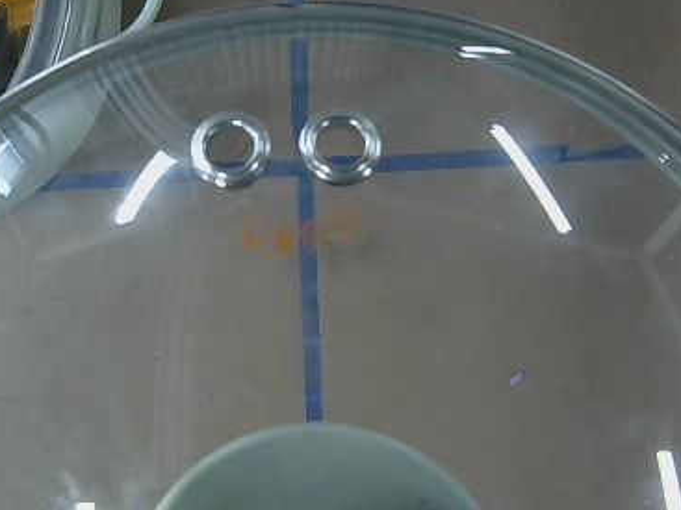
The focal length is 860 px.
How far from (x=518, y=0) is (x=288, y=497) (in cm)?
40.5

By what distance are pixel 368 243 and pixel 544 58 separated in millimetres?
280

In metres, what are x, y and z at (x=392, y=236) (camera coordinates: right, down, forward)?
(0.029, -0.011, 0.497)

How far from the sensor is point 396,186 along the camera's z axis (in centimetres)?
48.2

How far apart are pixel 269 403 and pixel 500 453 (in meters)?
0.14

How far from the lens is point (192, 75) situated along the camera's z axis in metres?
0.22

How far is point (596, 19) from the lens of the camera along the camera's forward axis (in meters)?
0.50

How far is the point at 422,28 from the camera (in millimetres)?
219

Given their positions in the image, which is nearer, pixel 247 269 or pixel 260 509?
pixel 260 509

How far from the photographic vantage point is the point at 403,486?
15.8 cm

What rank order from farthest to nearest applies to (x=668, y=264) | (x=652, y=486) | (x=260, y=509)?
1. (x=652, y=486)
2. (x=668, y=264)
3. (x=260, y=509)

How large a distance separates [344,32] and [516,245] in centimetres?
29.6

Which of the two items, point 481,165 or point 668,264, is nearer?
point 668,264

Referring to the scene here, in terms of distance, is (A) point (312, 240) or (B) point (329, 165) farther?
(A) point (312, 240)

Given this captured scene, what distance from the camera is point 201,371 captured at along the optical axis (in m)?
0.47

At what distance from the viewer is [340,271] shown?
49.8 cm

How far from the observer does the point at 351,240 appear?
0.49m

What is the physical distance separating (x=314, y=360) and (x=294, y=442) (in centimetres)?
33.5

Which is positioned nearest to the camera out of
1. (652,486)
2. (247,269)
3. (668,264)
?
(668,264)

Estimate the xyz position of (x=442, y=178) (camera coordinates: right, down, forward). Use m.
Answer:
(0.056, -0.042, 0.485)

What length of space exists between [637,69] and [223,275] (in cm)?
26.4

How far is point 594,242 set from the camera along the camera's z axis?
1.501 ft

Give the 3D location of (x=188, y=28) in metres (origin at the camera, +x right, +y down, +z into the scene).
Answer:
(-0.038, -0.057, 0.214)
